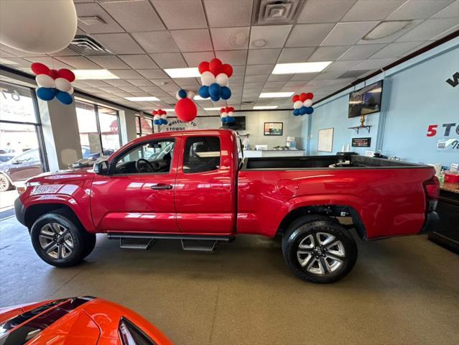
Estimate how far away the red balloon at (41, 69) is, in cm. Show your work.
Edges: (30, 69), (49, 68)
True size ≈ 36.4 cm
Size in the image = √((49 − 30)² + (69 − 68)²) = 19 px
Focal length ≈ 180 px
Depth = focal length × true size ÷ size in the image = 180 × 36.4 ÷ 19 = 344.8 cm
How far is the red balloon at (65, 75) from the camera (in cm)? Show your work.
Edges: (57, 71), (75, 78)
True size ≈ 39.9 cm
Size in the image = √((75 − 57)² + (78 − 71)²) = 19 px
Depth = focal length × true size ÷ size in the image = 180 × 39.9 ÷ 19 = 378.0 cm
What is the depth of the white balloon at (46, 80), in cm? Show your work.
Edges: (35, 81), (54, 81)
True size ≈ 36.2 cm
Size in the image = 54 − 35 = 19 px
Depth = focal length × true size ÷ size in the image = 180 × 36.2 ÷ 19 = 342.9 cm
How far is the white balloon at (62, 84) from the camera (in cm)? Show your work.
Edges: (54, 85), (72, 85)
True size ≈ 35.0 cm
Size in the image = 72 − 54 = 18 px
Depth = focal length × true size ÷ size in the image = 180 × 35.0 ÷ 18 = 350.0 cm
